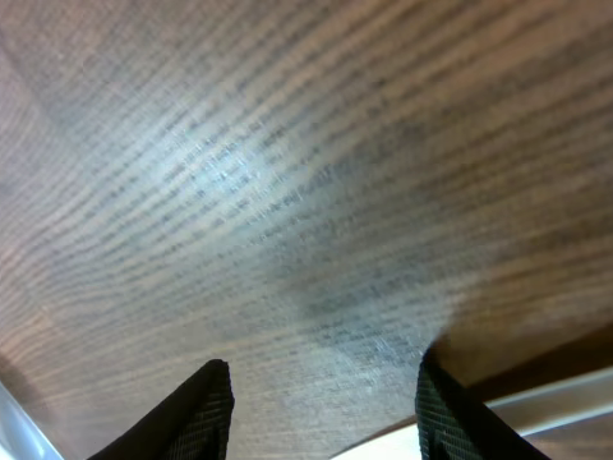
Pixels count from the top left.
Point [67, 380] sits 18.0 cm from the camera.
